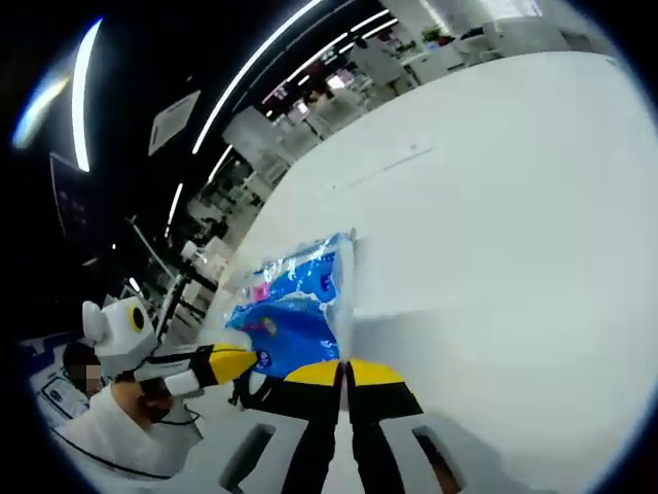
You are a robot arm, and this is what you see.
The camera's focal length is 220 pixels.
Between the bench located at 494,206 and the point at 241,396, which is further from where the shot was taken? My answer is the point at 241,396.
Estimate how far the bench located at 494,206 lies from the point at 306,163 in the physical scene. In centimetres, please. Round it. It comes to 84 centimetres.
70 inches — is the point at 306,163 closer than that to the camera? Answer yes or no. yes
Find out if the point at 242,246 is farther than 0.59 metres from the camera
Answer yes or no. yes
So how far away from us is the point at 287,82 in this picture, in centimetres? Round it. Looks like 257 centimetres.
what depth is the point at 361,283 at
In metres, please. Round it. It's roughly 0.25 metres from the lens.
